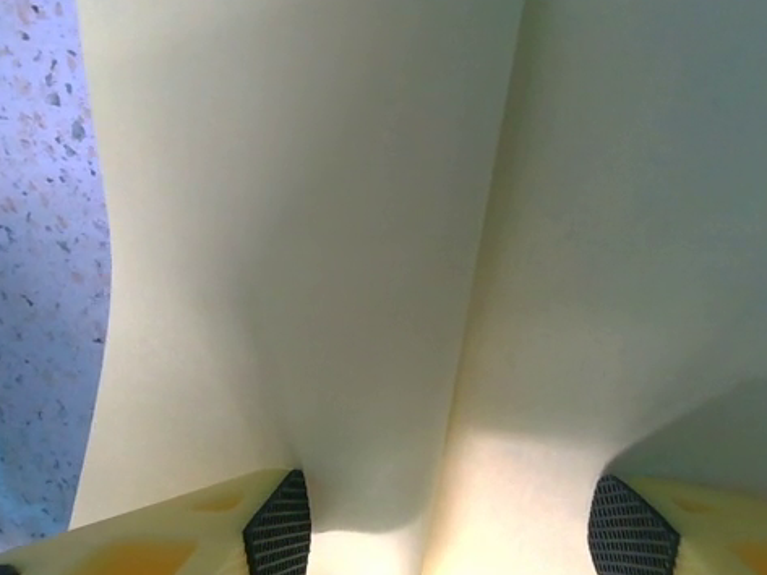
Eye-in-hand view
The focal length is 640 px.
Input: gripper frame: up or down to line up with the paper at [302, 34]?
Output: up
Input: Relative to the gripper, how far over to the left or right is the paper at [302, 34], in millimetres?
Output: left by 21mm
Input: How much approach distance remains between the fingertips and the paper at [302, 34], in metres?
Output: about 0.021m
